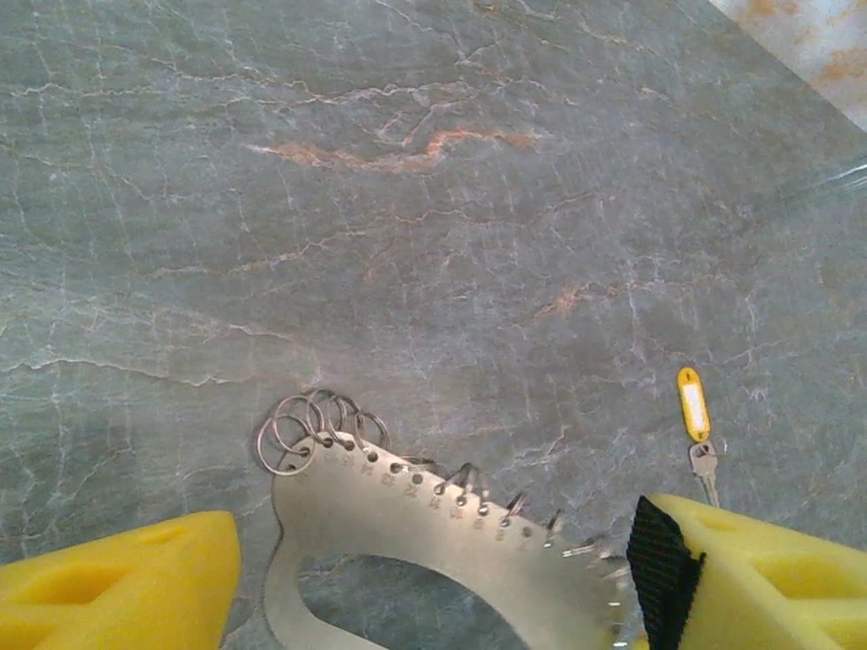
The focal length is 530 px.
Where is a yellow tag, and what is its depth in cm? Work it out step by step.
Position in the image: (696, 419)
Endpoints: (685, 367), (701, 440)
Size in pixels = sqrt((701 - 685)^2 + (440 - 367)^2) = 75 px
Actual size: about 4.8 cm
Distance = focal length * actual size / size in pixels = 530 * 4.8 / 75 = 33.9 cm
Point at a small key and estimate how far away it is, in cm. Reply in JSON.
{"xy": [702, 454], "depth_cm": 34.5}
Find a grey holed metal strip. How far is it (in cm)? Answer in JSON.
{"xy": [354, 497], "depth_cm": 21.6}
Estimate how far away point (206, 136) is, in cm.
21.6
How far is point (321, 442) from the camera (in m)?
0.215
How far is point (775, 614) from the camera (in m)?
0.057
